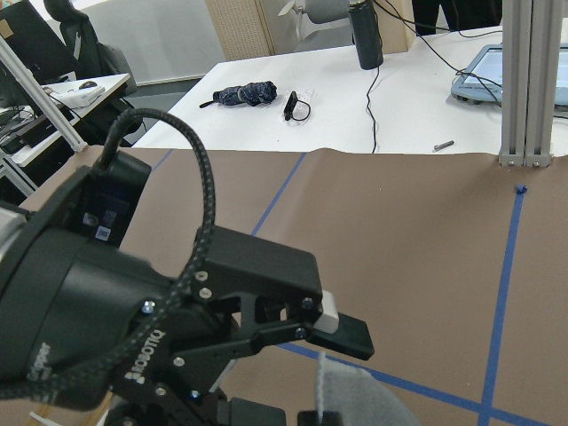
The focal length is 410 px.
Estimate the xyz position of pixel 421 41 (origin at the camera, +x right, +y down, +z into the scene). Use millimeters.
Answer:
(412, -516, 1241)

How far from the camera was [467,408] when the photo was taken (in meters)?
0.425

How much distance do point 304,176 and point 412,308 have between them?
0.355 metres

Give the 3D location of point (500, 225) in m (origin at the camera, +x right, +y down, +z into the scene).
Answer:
(0.298, 0.020, 0.566)

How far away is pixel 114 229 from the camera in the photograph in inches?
10.62

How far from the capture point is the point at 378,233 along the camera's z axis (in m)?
0.632

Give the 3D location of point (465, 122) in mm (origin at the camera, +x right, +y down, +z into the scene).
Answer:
(399, -198, 907)

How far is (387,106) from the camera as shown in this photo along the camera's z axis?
3.467ft

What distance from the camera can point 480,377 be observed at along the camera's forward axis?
0.441 m

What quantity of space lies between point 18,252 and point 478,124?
0.911 metres

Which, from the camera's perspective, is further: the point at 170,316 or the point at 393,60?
the point at 393,60

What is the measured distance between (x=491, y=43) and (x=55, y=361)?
4.072 feet

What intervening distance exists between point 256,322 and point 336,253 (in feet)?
1.425

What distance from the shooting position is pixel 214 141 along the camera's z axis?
4.065 feet

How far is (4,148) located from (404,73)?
64.53 inches

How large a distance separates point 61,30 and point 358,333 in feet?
9.342

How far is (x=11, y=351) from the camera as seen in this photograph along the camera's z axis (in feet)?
0.560

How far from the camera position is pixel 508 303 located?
0.488 meters

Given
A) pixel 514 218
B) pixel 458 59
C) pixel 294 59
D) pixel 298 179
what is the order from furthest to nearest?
pixel 294 59
pixel 458 59
pixel 298 179
pixel 514 218

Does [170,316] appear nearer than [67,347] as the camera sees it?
No

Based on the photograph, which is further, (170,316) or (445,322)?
(445,322)

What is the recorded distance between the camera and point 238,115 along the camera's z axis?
4.285ft

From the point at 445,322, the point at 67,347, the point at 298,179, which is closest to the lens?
the point at 67,347
